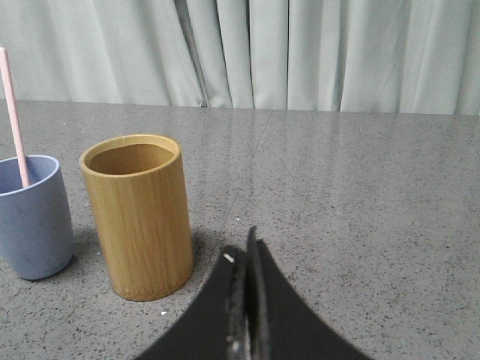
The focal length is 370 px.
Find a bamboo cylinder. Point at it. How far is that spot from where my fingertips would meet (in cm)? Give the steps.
Where the fingertips would meet: pixel (247, 272), depth ~ 11.7 cm
Bamboo cylinder: pixel (133, 179), depth ~ 27.8 cm
Forward = object depth - fingertip depth = 27.8 - 11.7 = 16.1 cm
Right of the fingertips ~ -8.1 cm
Down from the fingertips ~ -2.6 cm
Straight-line distance = sqrt(forward**2 + right**2 + down**2) = sqrt(16.1**2 + (-8.1)**2 + (-2.6)**2) = 18.2 cm
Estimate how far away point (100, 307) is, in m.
0.330
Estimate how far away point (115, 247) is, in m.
0.308
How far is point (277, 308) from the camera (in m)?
0.077
